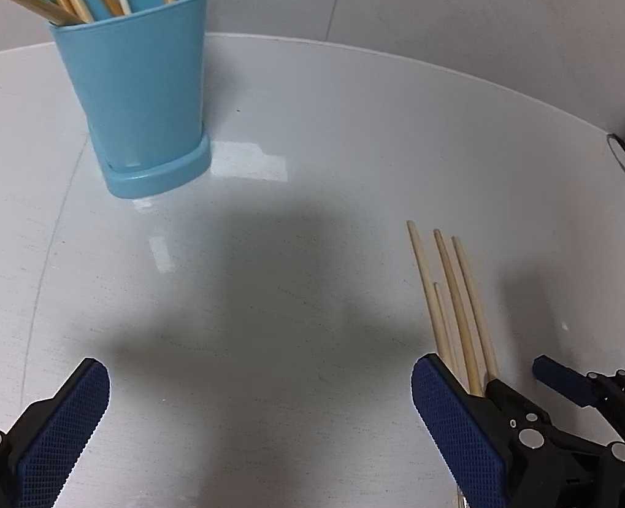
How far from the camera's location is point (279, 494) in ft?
0.566

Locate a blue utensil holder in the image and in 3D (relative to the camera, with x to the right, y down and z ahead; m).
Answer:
[140, 91], at (-0.081, -0.081, 0.158)

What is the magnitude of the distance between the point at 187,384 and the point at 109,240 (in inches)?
4.06

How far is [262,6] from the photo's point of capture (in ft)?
0.978

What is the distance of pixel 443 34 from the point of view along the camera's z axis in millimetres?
329

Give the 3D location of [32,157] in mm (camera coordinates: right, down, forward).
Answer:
(-212, -77, 224)

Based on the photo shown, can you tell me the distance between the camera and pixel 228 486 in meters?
0.169

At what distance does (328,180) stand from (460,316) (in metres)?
0.132

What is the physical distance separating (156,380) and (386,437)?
0.134 m

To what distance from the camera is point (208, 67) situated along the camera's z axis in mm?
296

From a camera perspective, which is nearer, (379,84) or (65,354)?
(65,354)

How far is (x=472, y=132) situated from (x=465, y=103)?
0.043 meters

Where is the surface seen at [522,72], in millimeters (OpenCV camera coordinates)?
(259, -212, 363)

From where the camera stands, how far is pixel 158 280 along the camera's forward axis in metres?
0.209

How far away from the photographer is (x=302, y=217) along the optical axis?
247mm

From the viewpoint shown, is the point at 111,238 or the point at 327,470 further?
the point at 111,238

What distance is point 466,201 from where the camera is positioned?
11.28 inches

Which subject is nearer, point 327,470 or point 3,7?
point 327,470
